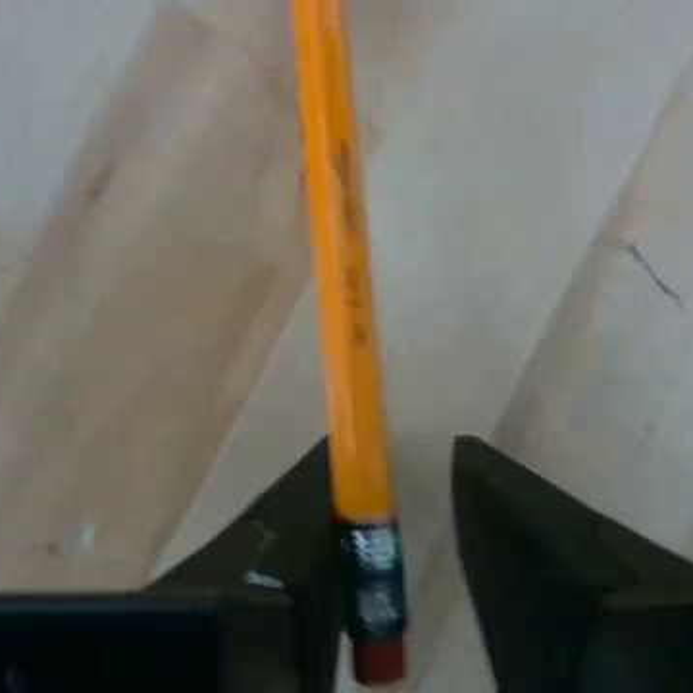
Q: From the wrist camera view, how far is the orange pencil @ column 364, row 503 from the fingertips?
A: 3.4 cm
